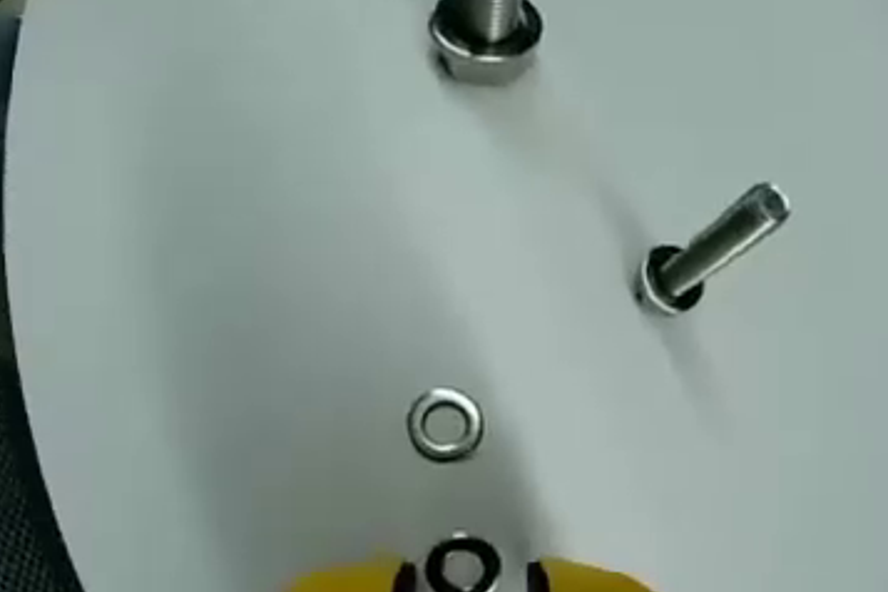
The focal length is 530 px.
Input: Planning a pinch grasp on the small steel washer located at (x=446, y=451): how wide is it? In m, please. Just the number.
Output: 0.019
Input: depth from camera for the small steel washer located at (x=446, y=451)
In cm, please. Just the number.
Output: 13.3
